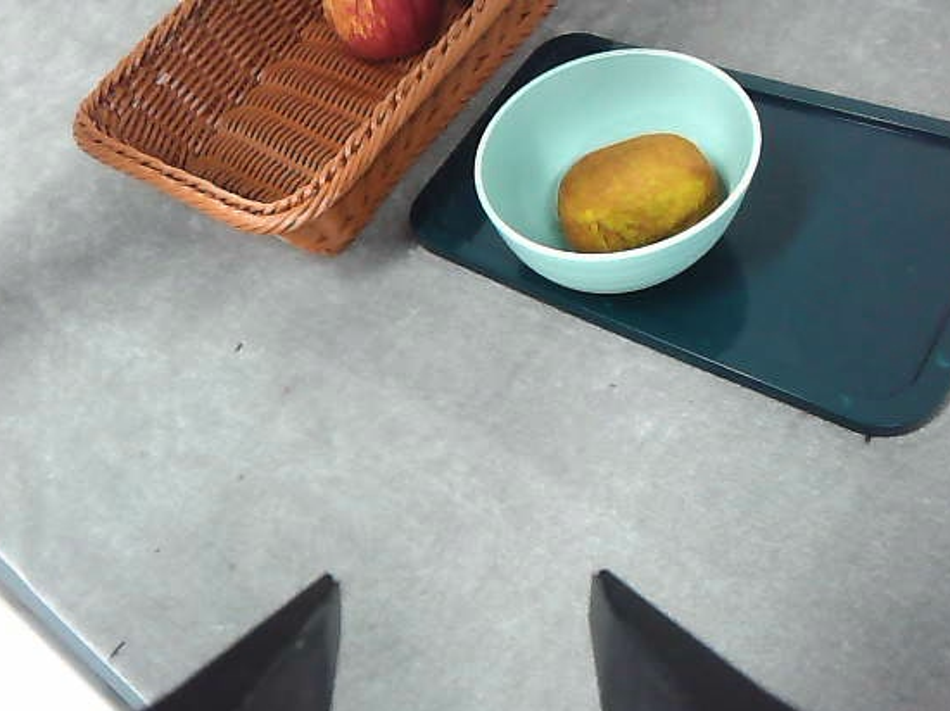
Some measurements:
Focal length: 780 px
I can touch the plate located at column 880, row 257 with my fingertips by moving 183 mm right, 11 mm up and 239 mm forward.
The woven basket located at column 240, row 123 is located 443 mm from the end effector's fingertips.
Along the gripper's pointing direction, the teal bowl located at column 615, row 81 lies ahead of the fingertips by 298 mm.
To point right at the teal bowl, I need to shift 73 mm right and 84 mm up.
The displacement from the fingertips to the yellow-brown fruit in the end-effector frame is 76 mm right, 39 mm up and 243 mm forward.
